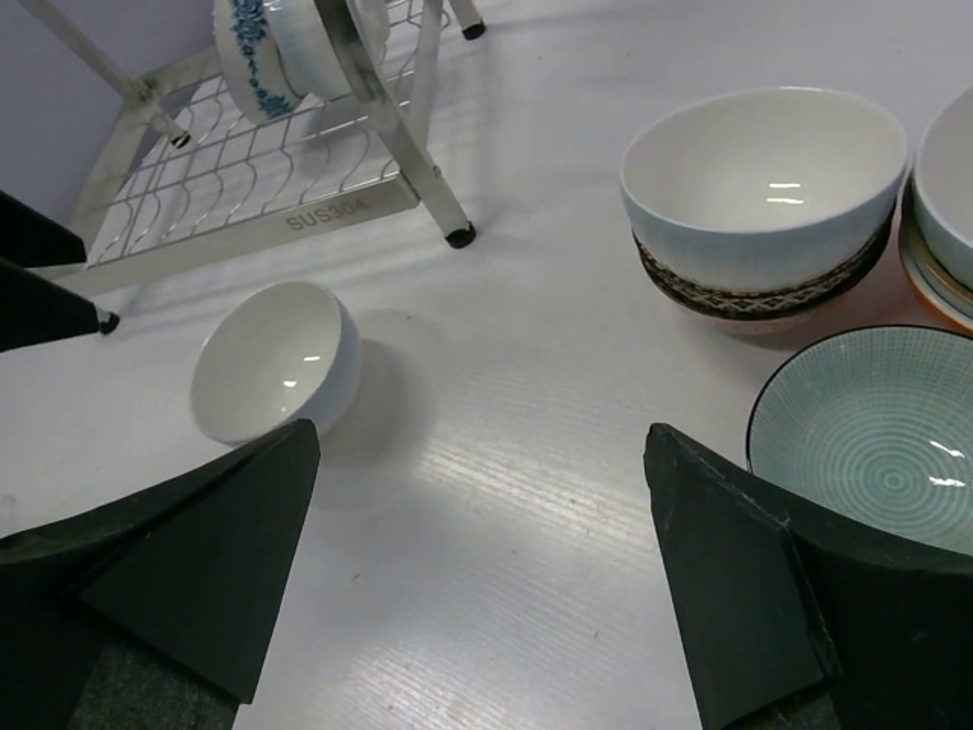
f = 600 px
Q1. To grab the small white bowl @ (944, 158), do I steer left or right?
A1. right

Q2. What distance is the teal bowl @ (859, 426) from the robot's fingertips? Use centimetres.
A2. 20.3

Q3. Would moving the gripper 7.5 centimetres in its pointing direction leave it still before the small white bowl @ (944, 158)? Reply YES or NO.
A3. YES

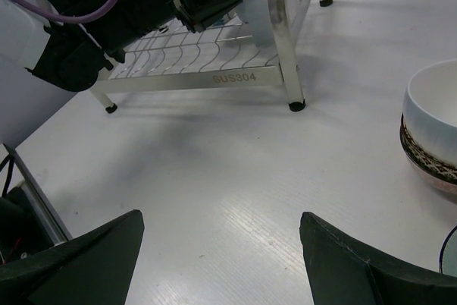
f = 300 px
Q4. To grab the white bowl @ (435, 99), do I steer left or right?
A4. right

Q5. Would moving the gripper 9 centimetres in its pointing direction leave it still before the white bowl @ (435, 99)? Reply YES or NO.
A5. YES

